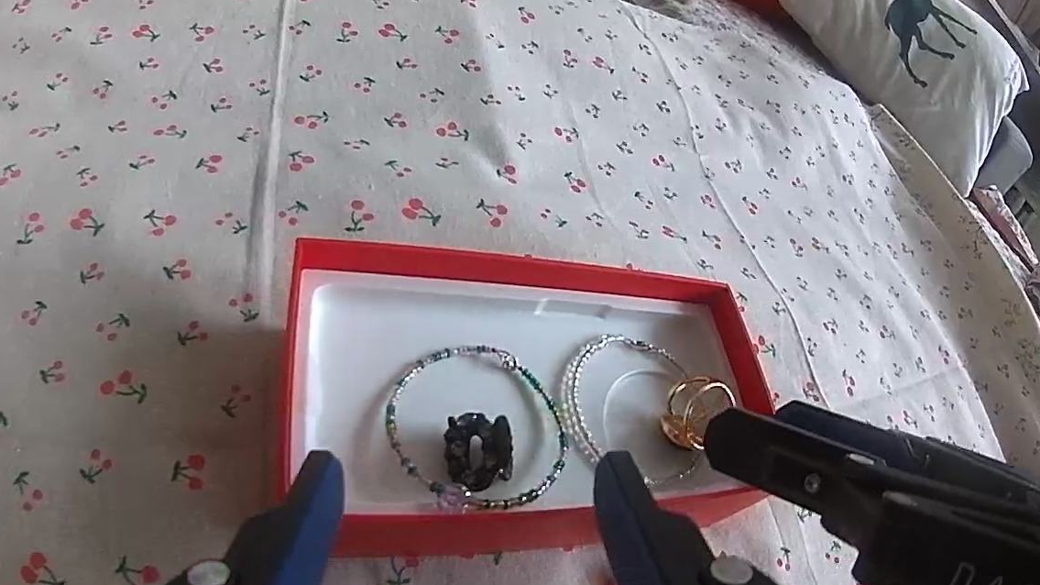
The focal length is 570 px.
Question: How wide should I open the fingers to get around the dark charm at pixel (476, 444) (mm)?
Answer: about 20 millimetres

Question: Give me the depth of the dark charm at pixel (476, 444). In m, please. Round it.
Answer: about 0.17 metres

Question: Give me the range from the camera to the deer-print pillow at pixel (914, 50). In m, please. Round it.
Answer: about 0.53 metres

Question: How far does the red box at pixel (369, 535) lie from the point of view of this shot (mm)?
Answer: about 147 millimetres

